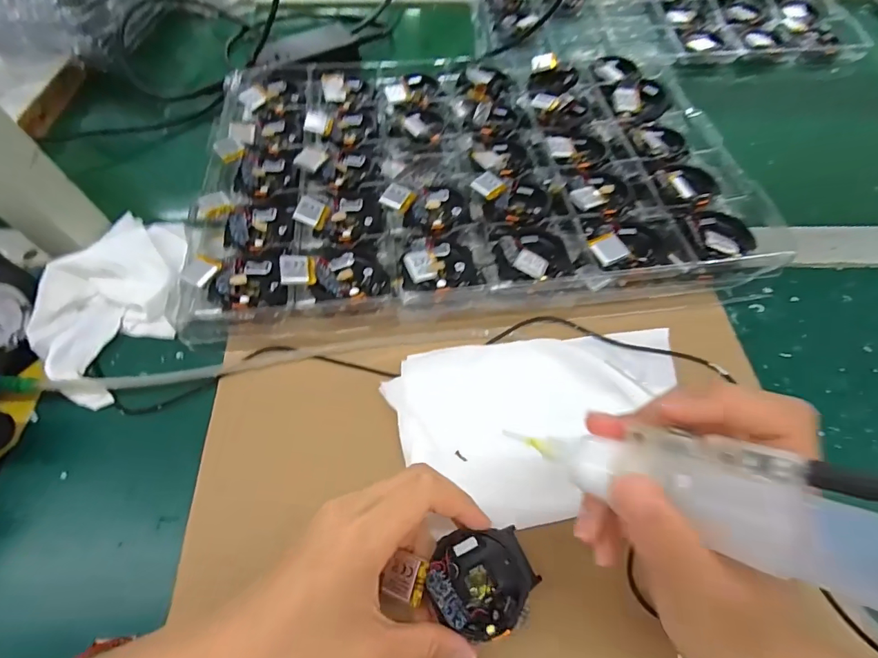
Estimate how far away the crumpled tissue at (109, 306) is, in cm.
31.6
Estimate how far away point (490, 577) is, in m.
0.204
